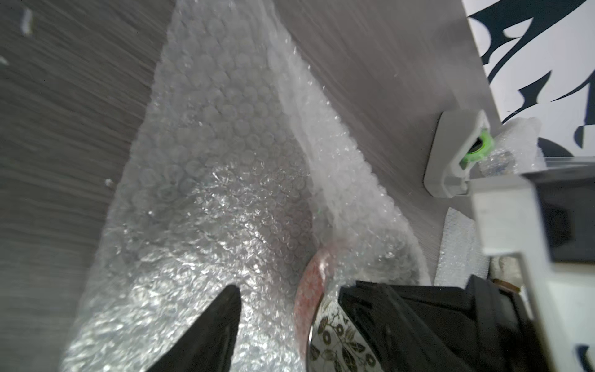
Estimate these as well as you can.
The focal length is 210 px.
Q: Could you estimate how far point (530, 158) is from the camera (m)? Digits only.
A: 0.375
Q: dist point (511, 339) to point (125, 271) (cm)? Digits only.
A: 19.8
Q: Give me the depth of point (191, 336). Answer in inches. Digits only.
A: 2.6
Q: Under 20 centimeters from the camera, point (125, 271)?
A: yes
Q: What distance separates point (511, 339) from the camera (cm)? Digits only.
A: 10.3
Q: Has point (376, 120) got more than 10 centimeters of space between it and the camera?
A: yes
